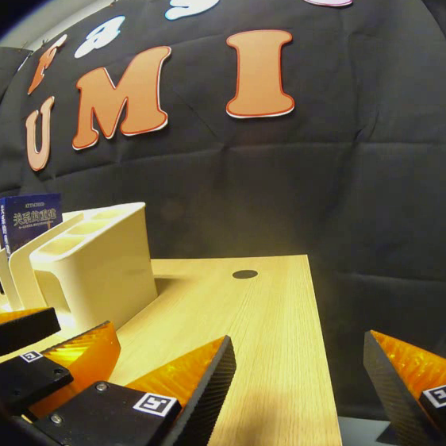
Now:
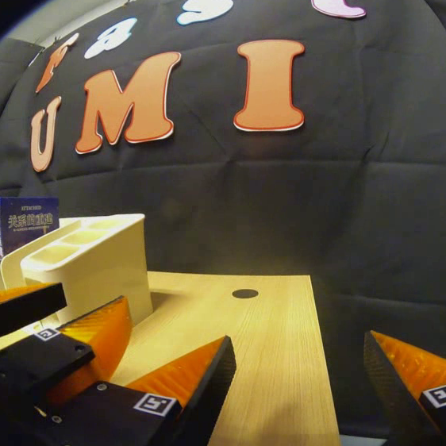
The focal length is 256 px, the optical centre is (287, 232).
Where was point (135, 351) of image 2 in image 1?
[139, 339]
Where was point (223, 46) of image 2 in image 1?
[212, 38]
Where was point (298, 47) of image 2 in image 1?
[286, 36]
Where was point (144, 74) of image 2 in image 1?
[135, 70]
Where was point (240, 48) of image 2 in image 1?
[229, 40]
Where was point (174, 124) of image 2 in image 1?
[169, 116]
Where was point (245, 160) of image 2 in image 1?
[239, 146]
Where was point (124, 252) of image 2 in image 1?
[127, 241]
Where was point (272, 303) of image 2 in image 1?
[271, 283]
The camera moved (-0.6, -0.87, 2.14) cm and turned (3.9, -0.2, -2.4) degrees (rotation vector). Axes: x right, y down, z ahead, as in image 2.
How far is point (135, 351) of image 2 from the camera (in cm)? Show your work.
Same point in image 1: (139, 339)
Lens distortion: too large to triangulate
Depth by eye ≈ 26.8 cm
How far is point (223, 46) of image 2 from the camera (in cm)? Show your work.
Same point in image 1: (212, 38)
Lens distortion: too large to triangulate
Depth by eye ≈ 48.5 cm
